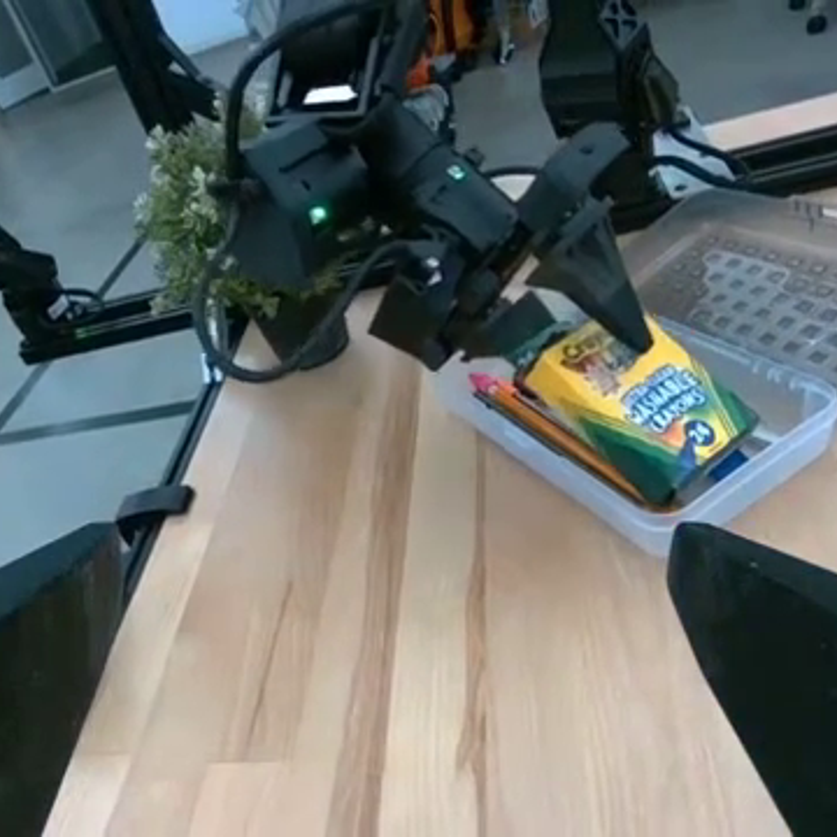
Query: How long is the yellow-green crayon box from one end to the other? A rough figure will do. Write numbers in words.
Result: Eleven centimetres
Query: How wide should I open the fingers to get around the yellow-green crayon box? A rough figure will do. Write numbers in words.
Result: Seven centimetres
